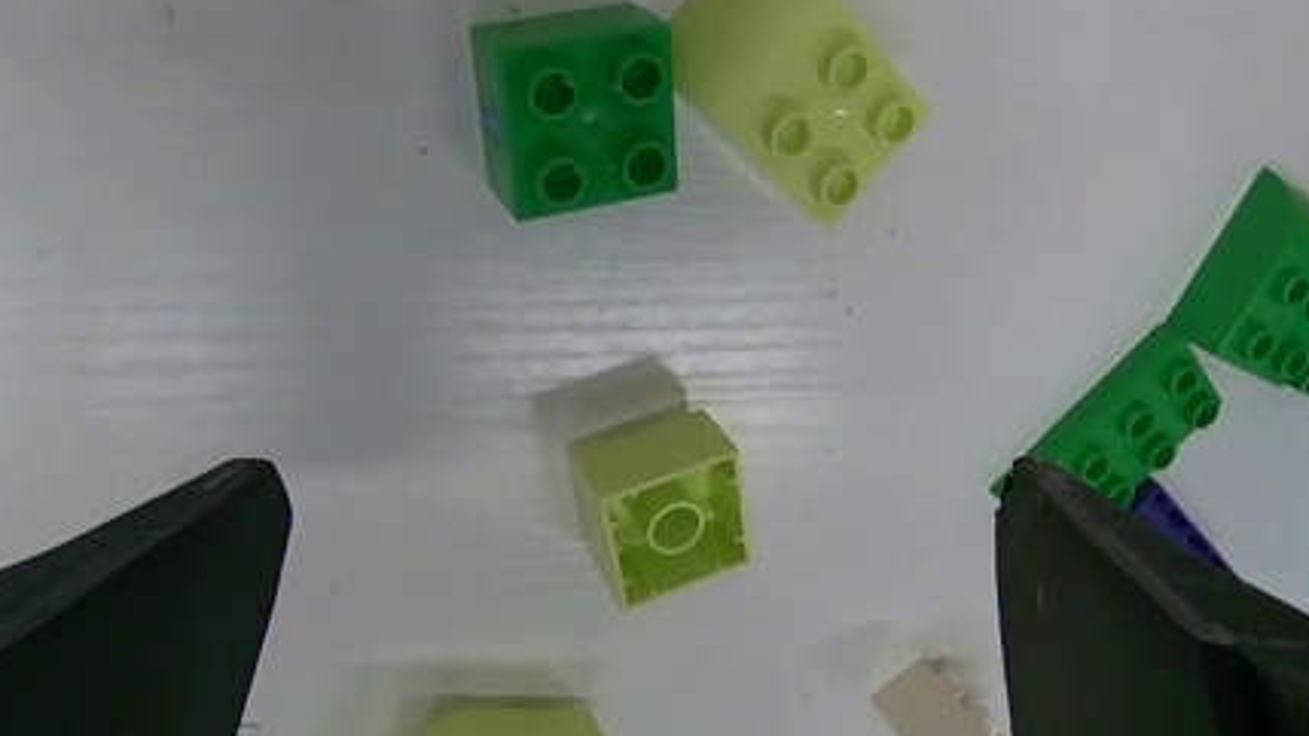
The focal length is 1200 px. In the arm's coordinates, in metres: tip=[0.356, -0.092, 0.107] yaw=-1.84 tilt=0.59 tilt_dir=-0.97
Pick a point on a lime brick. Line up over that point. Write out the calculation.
Lime brick: pixel (657, 502)
Where the gripper would land: (422, 249)
Gap right in the picture ~ 0.041 m
Gap up in the picture ~ -0.056 m
Picture right, in the arm's axes = (cos(yaw), sin(yaw)) = (cos(-1.84), sin(-1.84)) = (-0.266, -0.964)
Picture up, in the arm's axes = (-sin(yaw), cos(yaw)) = (0.964, -0.266)
Move = gap right * picture right + gap up * picture up = 0.041 * (-0.266, -0.964) + (-0.056) * (0.964, -0.266) = (-0.065, -0.025) m
Goal = tip + move = (0.356, -0.092) + (-0.065, -0.025) = (0.291, -0.117) m
Distance to move = sqrt((-0.065)**2 + (-0.025)**2) = 0.070 m
Already lined up (within 0.02 m)? 0.070 >= 0.02, so no
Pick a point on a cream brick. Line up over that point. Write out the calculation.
Cream brick: pixel (938, 728)
Where the gripper would land: (422, 249)
Gap right in the picture ~ 0.131 m
Gap up in the picture ~ -0.157 m
Picture right, in the arm's axes = (cos(yaw), sin(yaw)) = (cos(-1.84), sin(-1.84)) = (-0.266, -0.964)
Picture up, in the arm's axes = (-sin(yaw), cos(yaw)) = (0.964, -0.266)
Move = gap right * picture right + gap up * picture up = 0.131 * (-0.266, -0.964) + (-0.157) * (0.964, -0.266) = (-0.186, -0.085) m
Goal = tip + move = (0.356, -0.092) + (-0.186, -0.085) = (0.170, -0.177) m
Distance to move = sqrt((-0.186)**2 + (-0.085)**2) = 0.205 m
Already lined up (within 0.02 m)? 0.205 >= 0.02, so no
